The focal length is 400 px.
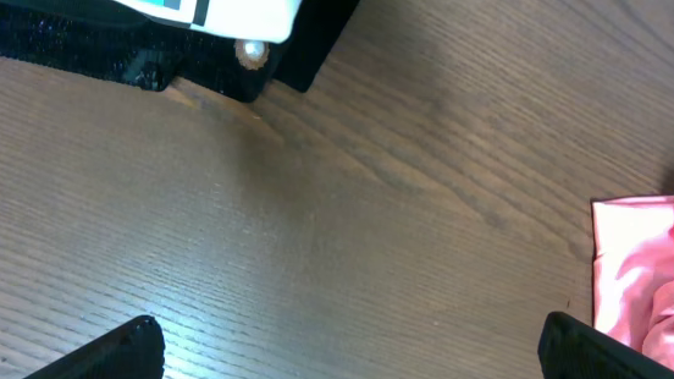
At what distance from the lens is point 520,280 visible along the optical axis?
30.6cm

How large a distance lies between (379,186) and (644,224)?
0.234 m

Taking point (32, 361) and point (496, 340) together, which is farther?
point (496, 340)

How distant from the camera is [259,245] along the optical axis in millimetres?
265

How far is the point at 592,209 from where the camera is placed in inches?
12.74

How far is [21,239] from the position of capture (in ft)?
0.774

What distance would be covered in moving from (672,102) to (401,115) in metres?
0.263

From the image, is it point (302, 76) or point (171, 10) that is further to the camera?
point (302, 76)

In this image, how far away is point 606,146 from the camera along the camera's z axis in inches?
13.01

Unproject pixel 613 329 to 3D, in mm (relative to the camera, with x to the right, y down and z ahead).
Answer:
(227, 115, 317)

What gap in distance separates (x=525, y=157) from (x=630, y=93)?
0.124 metres

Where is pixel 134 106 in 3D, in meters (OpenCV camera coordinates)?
(-0.128, -0.052, 0.253)

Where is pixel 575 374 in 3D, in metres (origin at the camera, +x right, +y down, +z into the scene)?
(0.049, 0.038, 0.079)

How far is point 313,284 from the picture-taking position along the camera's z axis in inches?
10.68

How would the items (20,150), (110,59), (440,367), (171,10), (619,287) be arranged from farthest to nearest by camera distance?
(619,287)
(440,367)
(20,150)
(110,59)
(171,10)

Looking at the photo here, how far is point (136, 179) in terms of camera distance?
251 mm

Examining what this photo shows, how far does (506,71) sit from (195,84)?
234 mm

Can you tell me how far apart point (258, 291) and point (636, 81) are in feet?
1.195

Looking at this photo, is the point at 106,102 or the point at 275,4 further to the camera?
the point at 106,102

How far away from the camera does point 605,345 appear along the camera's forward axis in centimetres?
7.3

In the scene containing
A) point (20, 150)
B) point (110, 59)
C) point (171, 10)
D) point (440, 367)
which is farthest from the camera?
point (440, 367)

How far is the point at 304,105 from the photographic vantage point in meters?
0.276

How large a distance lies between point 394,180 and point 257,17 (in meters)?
0.143
